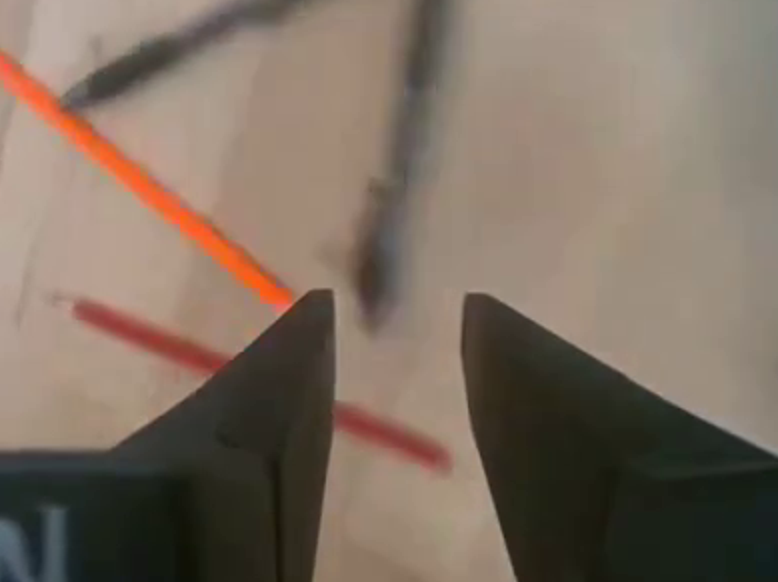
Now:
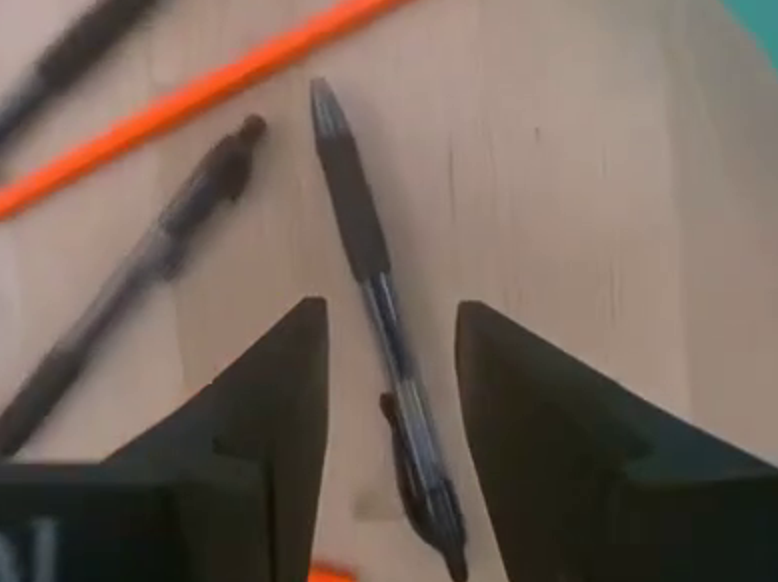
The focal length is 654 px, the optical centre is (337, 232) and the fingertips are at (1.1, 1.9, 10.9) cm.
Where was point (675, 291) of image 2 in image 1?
[622, 216]
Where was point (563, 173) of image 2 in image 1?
[592, 82]
